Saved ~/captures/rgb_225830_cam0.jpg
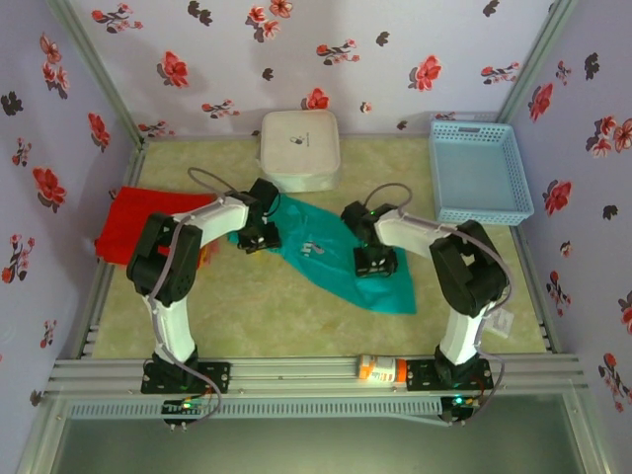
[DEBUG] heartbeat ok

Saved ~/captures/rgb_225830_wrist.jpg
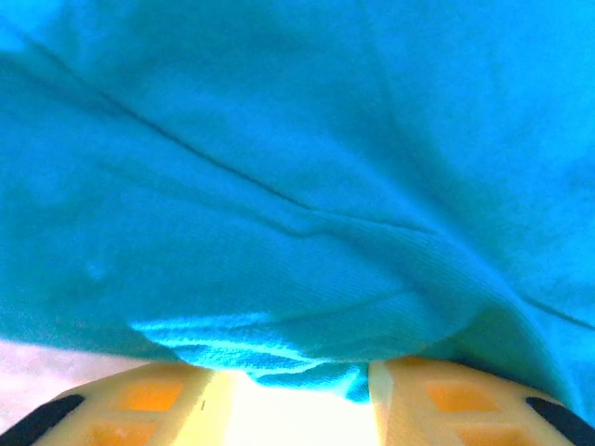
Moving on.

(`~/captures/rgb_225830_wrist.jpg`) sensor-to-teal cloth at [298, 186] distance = 7.0 centimetres
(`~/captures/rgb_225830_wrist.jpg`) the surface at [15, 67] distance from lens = 6.5 centimetres
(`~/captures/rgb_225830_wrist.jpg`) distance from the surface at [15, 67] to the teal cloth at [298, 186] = 5.6 centimetres
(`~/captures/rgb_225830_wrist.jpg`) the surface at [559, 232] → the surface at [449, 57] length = 4.2 centimetres
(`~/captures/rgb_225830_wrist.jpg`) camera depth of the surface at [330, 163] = 7.1 centimetres
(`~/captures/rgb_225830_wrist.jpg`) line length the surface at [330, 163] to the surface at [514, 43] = 4.3 centimetres
